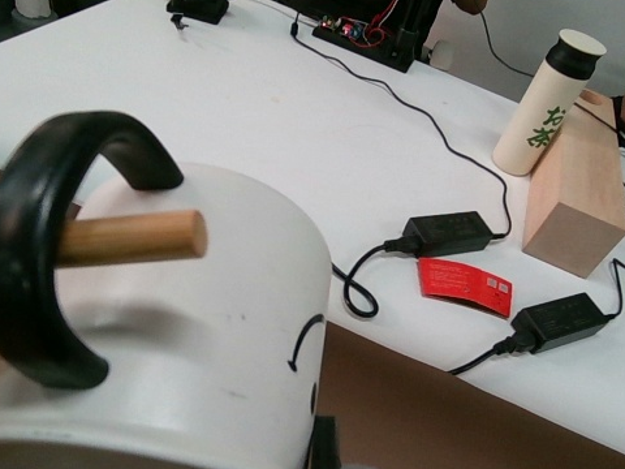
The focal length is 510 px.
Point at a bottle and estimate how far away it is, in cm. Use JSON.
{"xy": [561, 76], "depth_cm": 68.2}
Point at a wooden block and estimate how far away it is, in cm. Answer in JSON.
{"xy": [577, 213], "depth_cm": 60.9}
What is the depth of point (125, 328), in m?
0.107
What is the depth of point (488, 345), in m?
0.544
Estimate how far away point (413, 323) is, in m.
0.539
